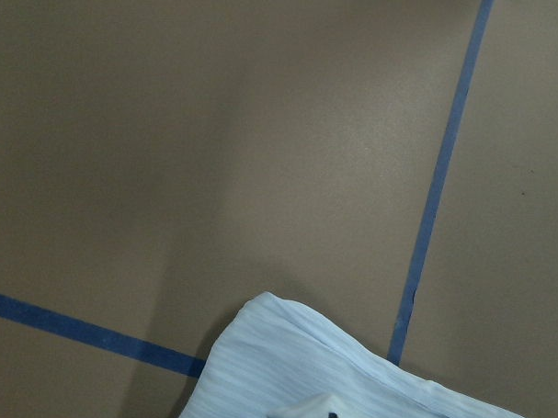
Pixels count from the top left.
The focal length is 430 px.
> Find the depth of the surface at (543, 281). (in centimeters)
31.3
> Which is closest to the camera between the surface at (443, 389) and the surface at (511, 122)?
surface at (443, 389)
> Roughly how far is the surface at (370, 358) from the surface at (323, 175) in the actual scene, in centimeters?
11.4
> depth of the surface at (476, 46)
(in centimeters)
32.3
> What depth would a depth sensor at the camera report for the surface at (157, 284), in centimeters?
23.2
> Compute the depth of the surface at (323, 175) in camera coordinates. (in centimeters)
27.1
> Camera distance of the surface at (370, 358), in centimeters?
24.7
